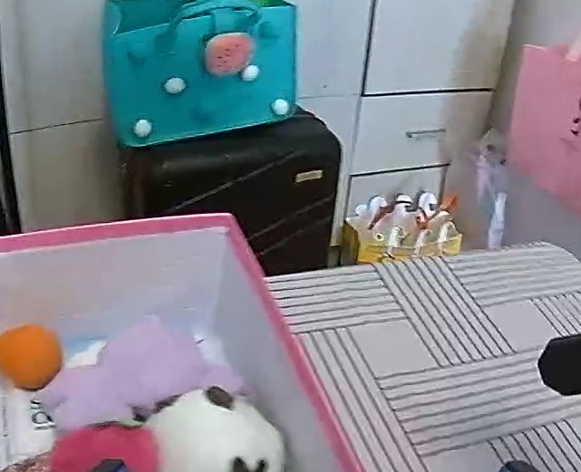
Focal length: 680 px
Q1. How far is the striped table at <486, 389> away from the spot at pixel <392, 75>?
A1. A straight line from the striped table at <486, 389> to the spot at pixel <392, 75> would be 96.6 centimeters long.

Q2. Is the striped table at <486, 389> more remote from the camera than the spot at pixel <530, 59>? Reply YES or NO.
A2. NO.

Q3. Of the spot at pixel <579, 419> and the spot at pixel <240, 197>, which lies nearer to the camera?
A3. From the camera's viewpoint, the closer of the spot at pixel <579, 419> and the spot at pixel <240, 197> is the spot at pixel <579, 419>.

Q4. What depth would a depth sensor at the camera report for the spot at pixel <289, 181>?
A4. The distance between the camera and the spot at pixel <289, 181> comes out to 110.5 centimeters.

Q5. Where along the depth axis is the spot at pixel <40, 18>, counting from the camera?
A5. The depth at the spot at pixel <40, 18> is 101.3 centimeters.

Q6. Camera-to-spot at pixel <162, 212> range?
A6. The estimated depth of the spot at pixel <162, 212> from the camera is 103.8 centimeters.

Q7. camera to the spot at pixel <392, 75> distance pls
A7. The spot at pixel <392, 75> is at a depth of 134.0 centimeters.

